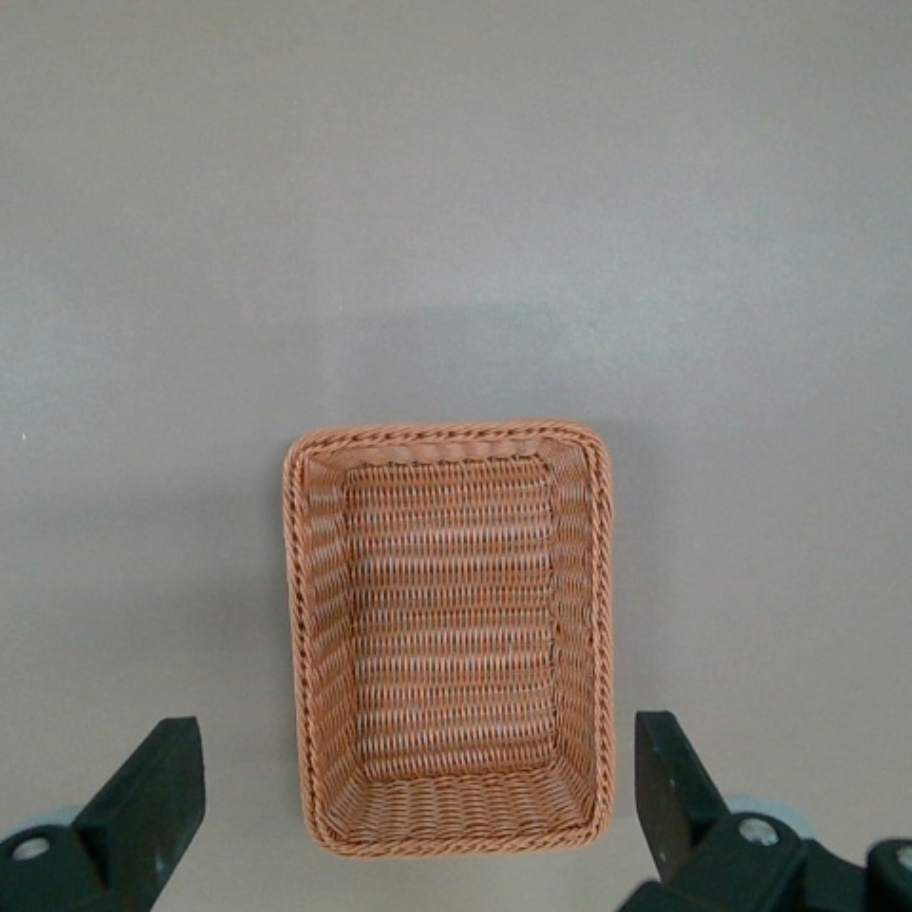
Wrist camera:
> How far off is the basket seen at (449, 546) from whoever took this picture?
601 mm
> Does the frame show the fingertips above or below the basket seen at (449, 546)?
below
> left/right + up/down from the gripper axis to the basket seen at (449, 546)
left: 1 mm / down: 62 mm
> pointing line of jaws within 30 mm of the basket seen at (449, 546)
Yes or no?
no
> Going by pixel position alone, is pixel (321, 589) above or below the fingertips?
above
